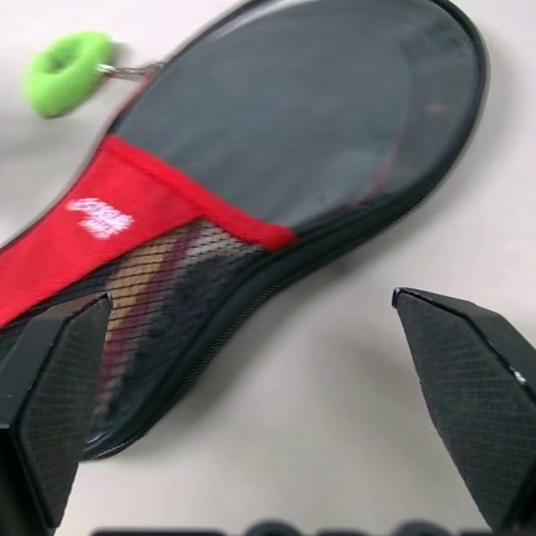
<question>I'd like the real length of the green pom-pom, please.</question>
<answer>approx. 7.4 cm</answer>
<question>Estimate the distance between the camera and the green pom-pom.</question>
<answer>approx. 30.3 cm</answer>
